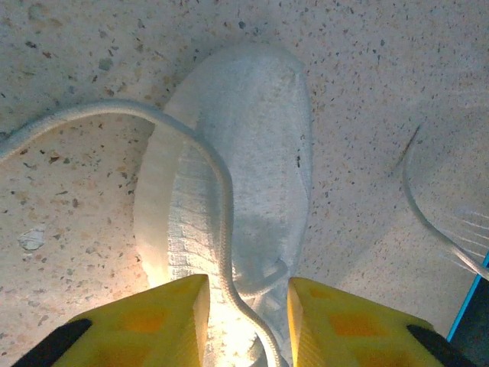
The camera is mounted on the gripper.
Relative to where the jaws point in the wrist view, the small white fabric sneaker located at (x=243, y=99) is 5.0 centimeters up.
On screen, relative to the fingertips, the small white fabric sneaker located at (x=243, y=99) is higher.
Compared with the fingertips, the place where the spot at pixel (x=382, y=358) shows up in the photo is lower.
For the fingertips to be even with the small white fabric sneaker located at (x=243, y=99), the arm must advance 4.9 centimeters.
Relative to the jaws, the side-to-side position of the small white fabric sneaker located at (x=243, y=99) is 0.3 centimeters left.
